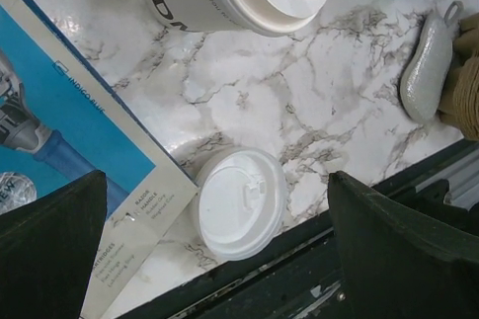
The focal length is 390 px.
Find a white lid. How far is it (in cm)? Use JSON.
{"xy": [238, 206], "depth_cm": 32.8}
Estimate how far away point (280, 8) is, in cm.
20.0
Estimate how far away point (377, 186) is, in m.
0.50
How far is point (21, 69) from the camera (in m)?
0.21
